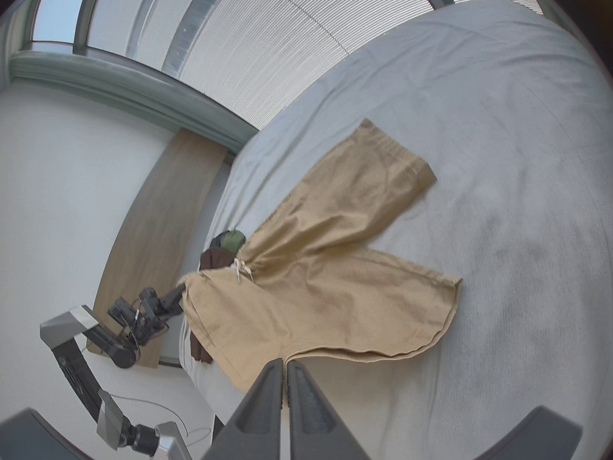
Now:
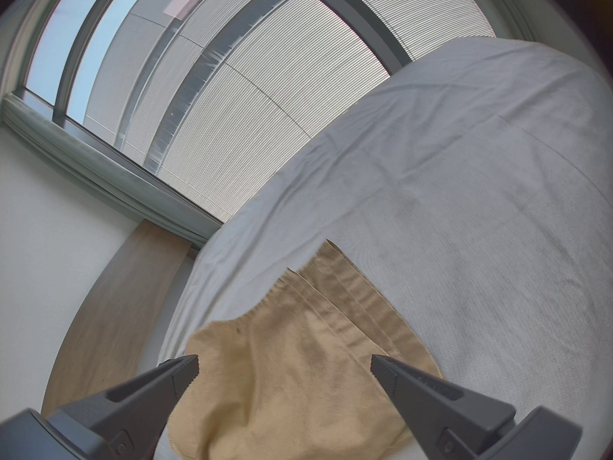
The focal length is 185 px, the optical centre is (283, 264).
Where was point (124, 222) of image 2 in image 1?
[162, 133]
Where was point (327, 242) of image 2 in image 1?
[366, 119]
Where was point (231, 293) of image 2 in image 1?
[283, 169]
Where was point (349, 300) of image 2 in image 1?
[378, 148]
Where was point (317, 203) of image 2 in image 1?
[359, 100]
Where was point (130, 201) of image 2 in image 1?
[168, 111]
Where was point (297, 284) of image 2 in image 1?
[344, 144]
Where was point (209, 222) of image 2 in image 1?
[246, 128]
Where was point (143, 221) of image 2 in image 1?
[181, 130]
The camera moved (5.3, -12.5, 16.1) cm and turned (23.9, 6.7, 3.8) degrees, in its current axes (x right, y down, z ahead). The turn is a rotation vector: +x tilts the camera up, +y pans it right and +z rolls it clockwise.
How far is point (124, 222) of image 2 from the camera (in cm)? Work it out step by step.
In image 1: (162, 133)
Lens distortion: too large to triangulate
Depth ≈ 102.9 cm
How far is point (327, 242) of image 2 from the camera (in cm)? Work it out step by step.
In image 1: (366, 119)
Lens distortion: too large to triangulate
Depth ≈ 25.7 cm
